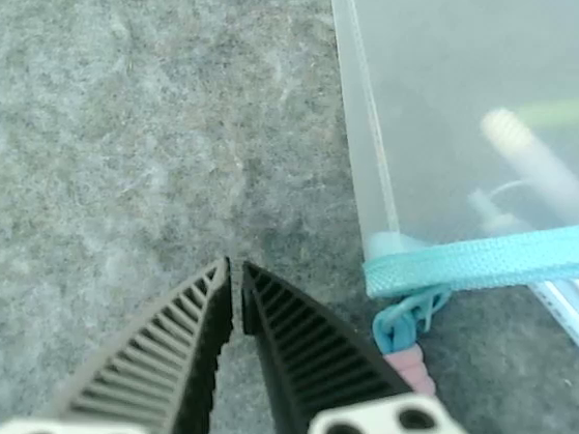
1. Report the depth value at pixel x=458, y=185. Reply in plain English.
It's about 15.0 centimeters away.
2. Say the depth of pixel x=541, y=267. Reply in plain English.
Maybe 12.0 centimeters.
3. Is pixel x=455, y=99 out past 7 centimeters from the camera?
yes
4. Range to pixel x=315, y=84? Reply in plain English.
The camera is 16.5 centimeters from pixel x=315, y=84.
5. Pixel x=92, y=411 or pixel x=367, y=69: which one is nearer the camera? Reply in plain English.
Pixel x=92, y=411.
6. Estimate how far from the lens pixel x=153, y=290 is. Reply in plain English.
Close to 14.6 centimeters.
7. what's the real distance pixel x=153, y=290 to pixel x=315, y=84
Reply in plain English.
Somewhere around 8.9 centimeters.
